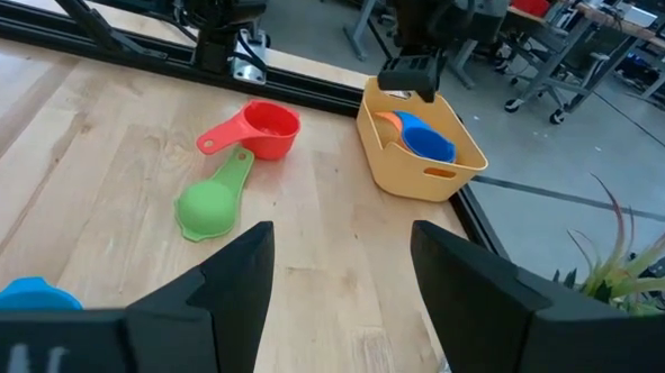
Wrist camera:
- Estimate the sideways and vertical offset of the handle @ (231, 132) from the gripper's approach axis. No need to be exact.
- In the gripper's frame, pointing the fingers straight at the handle @ (231, 132) calls for a shift of 97 millimeters to the left and 46 millimeters down.
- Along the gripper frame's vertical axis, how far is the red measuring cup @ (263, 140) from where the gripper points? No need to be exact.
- The gripper's vertical error to the red measuring cup @ (263, 140), expressed in its own frame, is 60 millimeters down.
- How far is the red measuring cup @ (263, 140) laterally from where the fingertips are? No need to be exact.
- Taken left-right from the claw, the red measuring cup @ (263, 140) is located 62 millimeters to the left.
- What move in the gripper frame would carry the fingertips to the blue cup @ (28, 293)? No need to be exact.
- The TCP reaches the blue cup @ (28, 293) after a tool-frame translation of 190 millimeters to the left, 99 millimeters down and 95 millimeters forward.
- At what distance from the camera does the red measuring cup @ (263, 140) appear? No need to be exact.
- The red measuring cup @ (263, 140) has a depth from the camera of 433 millimeters.
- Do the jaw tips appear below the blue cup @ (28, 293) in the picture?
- No.
